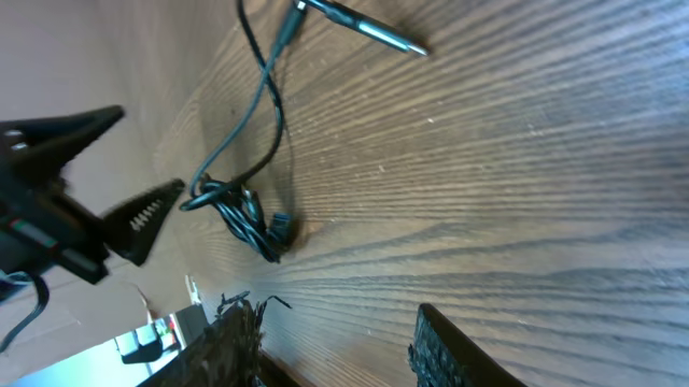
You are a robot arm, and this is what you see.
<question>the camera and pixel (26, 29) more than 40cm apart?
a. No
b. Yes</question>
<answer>b.</answer>
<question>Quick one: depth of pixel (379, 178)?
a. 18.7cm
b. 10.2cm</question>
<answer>a.</answer>
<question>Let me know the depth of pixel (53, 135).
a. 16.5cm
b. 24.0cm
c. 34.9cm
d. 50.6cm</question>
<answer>b.</answer>
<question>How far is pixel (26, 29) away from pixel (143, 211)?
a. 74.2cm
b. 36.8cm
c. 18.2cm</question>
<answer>a.</answer>
